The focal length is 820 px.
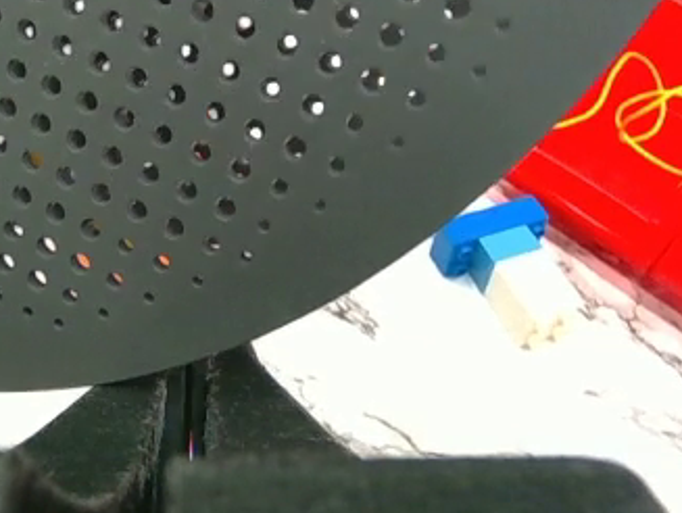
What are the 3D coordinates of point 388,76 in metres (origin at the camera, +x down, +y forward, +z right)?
(-0.016, 0.074, 0.004)

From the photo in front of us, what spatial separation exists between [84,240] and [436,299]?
41.9 centimetres

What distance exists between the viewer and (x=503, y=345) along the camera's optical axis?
481 millimetres

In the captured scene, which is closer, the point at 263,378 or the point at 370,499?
the point at 370,499

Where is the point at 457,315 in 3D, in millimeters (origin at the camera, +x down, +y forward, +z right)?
(34, 491, 66)

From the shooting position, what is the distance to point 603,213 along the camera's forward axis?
500mm

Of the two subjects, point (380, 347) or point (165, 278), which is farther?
point (380, 347)

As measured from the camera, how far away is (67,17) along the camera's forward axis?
0.076 meters

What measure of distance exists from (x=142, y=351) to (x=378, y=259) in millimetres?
30

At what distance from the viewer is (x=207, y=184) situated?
8.1cm

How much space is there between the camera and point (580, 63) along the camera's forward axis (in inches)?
2.82

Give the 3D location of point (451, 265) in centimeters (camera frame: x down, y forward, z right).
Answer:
(0.5, 49.9, 6.4)

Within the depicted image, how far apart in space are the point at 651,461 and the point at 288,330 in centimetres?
19.9

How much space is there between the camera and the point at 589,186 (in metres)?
0.503

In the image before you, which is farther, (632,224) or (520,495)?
(632,224)

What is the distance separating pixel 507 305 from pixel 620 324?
0.072 m

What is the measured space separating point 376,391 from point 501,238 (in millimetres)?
115

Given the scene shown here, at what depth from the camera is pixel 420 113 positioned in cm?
7.5

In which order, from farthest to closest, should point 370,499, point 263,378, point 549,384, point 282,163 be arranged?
point 549,384 → point 263,378 → point 282,163 → point 370,499

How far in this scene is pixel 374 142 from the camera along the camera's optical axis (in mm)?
77

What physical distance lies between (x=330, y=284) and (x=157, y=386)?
0.093 ft

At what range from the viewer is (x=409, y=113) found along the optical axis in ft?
0.247

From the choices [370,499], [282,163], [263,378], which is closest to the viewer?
[370,499]
